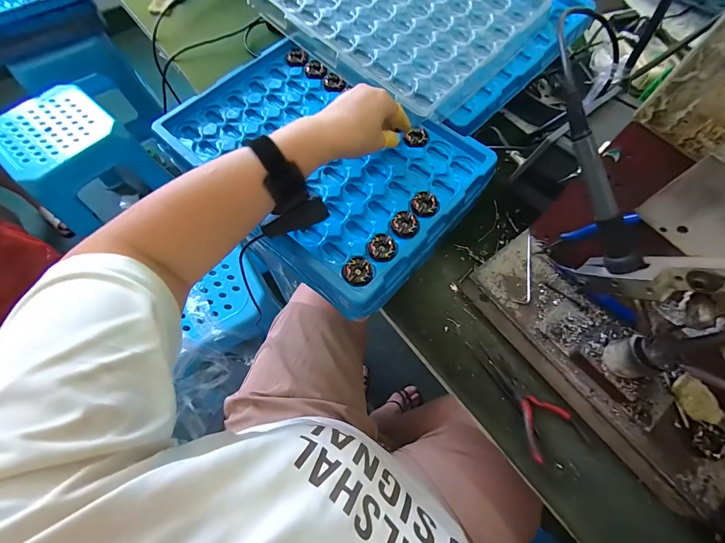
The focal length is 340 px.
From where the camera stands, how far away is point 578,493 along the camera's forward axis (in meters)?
0.34

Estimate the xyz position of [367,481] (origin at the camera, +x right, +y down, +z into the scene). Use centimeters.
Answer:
(0.4, 16.6, 26.4)

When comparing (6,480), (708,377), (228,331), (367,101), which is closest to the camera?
(6,480)

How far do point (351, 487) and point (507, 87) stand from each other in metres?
0.50

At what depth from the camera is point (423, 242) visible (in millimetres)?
381

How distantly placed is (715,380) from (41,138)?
1392 millimetres

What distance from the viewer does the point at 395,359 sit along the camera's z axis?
1.06 metres

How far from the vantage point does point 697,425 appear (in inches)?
12.48

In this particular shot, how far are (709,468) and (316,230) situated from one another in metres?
0.45

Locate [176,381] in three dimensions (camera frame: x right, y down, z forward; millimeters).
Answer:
(-391, 231, 707)

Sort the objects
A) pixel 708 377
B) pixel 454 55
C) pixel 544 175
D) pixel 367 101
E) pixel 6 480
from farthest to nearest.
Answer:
pixel 454 55 > pixel 544 175 > pixel 367 101 > pixel 708 377 > pixel 6 480

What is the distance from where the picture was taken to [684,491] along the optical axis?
0.997ft

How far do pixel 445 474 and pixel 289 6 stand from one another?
738mm

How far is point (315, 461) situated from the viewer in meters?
0.25

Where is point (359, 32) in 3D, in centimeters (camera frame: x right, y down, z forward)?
(-0.4, -34.8, 48.8)

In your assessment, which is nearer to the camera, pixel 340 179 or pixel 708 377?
pixel 708 377

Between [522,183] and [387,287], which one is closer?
[387,287]

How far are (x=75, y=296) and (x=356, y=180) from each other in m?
0.30

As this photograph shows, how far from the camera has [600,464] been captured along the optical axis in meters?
0.35

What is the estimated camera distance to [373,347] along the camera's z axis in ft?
3.49

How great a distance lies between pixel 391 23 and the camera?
0.49 m

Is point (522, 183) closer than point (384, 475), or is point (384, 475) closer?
point (384, 475)

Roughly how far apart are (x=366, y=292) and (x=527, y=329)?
177 millimetres
